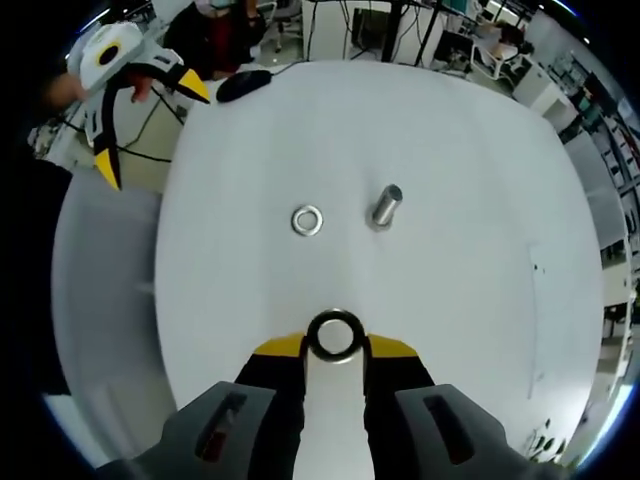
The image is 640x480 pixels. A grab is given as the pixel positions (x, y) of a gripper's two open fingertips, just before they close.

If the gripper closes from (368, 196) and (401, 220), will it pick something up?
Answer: Yes

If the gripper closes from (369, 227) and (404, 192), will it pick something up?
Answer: Yes

